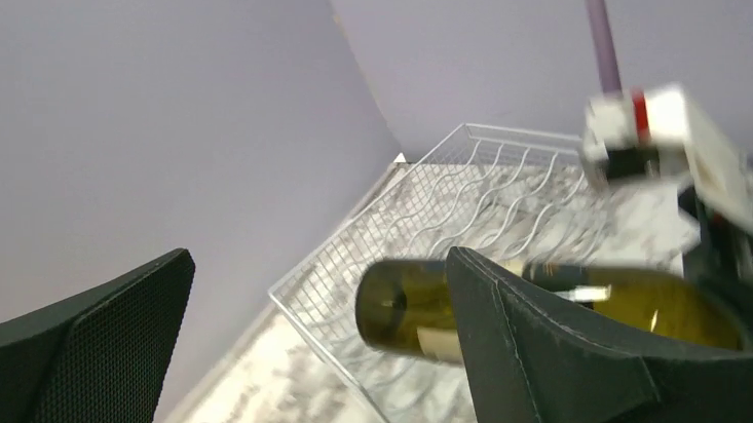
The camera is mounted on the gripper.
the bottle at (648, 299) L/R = Right
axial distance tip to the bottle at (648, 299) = 1.1 inches
